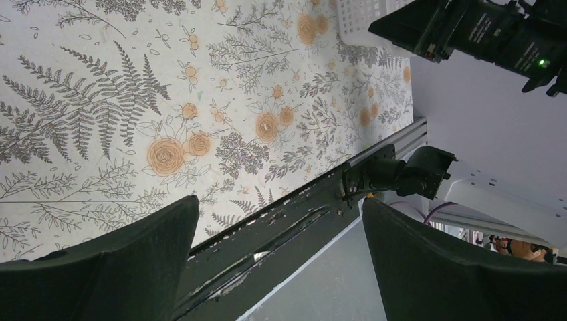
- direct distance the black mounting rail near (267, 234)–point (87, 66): 30 centimeters.
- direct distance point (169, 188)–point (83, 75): 13 centimeters.
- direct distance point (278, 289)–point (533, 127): 66 centimeters.
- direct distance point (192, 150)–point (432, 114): 69 centimeters.
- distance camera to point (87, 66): 25 centimeters.
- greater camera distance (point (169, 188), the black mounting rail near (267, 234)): The black mounting rail near (267, 234).
